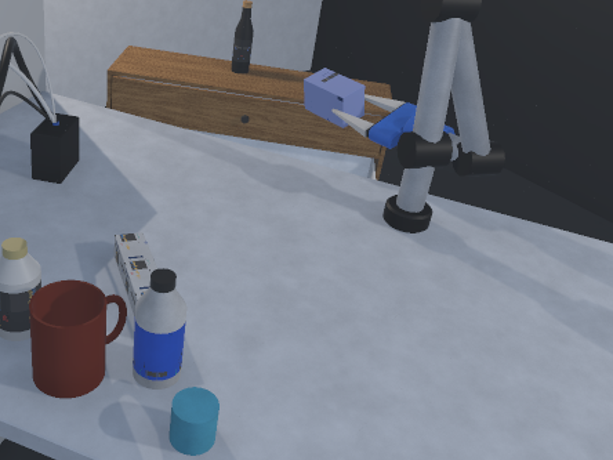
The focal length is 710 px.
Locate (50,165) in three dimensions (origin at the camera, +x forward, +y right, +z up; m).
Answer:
(1.200, -0.448, 0.113)

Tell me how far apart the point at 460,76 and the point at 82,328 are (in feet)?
2.449

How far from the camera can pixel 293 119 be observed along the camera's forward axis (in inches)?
86.64

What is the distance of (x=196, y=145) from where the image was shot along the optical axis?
4.687 feet

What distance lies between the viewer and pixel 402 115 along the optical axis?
1.421 metres

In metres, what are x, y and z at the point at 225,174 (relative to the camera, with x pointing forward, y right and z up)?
(1.344, -0.155, 0.106)

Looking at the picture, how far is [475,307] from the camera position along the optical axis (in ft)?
3.662

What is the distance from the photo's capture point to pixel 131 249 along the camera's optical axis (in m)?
1.027

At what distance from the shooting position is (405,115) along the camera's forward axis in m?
1.421

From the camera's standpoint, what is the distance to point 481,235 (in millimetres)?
1303

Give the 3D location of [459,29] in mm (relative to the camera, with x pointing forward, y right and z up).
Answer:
(1123, 240, 316)

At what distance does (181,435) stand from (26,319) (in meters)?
0.263

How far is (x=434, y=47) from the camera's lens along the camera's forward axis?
1.135m

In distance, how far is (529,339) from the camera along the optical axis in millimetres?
1072

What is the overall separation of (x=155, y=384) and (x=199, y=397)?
0.088 meters
